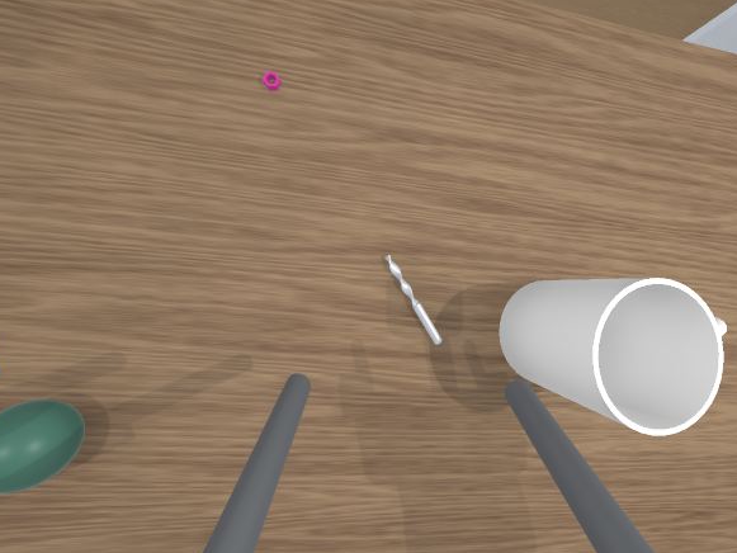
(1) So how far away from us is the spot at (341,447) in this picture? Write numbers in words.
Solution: Twenty-one centimetres
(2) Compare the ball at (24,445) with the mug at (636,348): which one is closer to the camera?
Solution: The ball
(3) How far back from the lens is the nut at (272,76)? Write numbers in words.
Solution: Twenty-one centimetres
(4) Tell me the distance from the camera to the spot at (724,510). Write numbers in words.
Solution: Twenty-five centimetres
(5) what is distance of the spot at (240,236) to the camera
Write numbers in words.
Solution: Twenty centimetres
